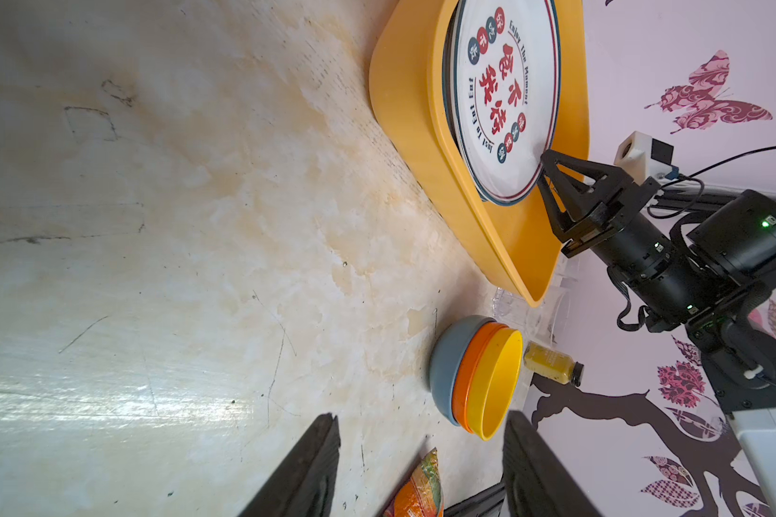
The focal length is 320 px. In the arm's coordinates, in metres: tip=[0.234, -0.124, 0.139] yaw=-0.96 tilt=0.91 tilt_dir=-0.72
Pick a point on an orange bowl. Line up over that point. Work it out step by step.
Orange bowl: at (480, 341)
Where the gripper would land: (223, 309)
Gap right in the image ≈ 0.207 m
Gap up in the image ≈ -0.095 m
Image right, in the arm's axes = (cos(yaw), sin(yaw)) = (cos(-0.96), sin(-0.96)) = (0.574, -0.819)
Image up, in the arm's axes = (-sin(yaw), cos(yaw)) = (0.819, 0.574)
Move = gap right × image right + gap up × image up = 0.207 × (0.574, -0.819) + (-0.095) × (0.819, 0.574) = (0.041, -0.224) m
Goal = tip + move = (0.234, -0.124) + (0.041, -0.224) = (0.275, -0.348) m
Distance to move = √(0.041² + (-0.224)²) = 0.228 m
Lined up to begin with (within 0.02 m)? 0.228 ≥ 0.02, so no
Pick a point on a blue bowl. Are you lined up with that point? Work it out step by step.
Blue bowl: at (452, 344)
Where the gripper would land: (223, 309)
Gap right in the image ≈ 0.197 m
Gap up in the image ≈ -0.104 m
Image right, in the arm's axes = (cos(yaw), sin(yaw)) = (cos(-0.96), sin(-0.96)) = (0.574, -0.819)
Image up, in the arm's axes = (-sin(yaw), cos(yaw)) = (0.819, 0.574)
Move = gap right × image right + gap up × image up = 0.197 × (0.574, -0.819) + (-0.104) × (0.819, 0.574) = (0.028, -0.221) m
Goal = tip + move = (0.234, -0.124) + (0.028, -0.221) = (0.262, -0.345) m
Distance to move = √(0.028² + (-0.221)²) = 0.223 m
Lined up (within 0.02 m)? 0.223 ≥ 0.02, so no
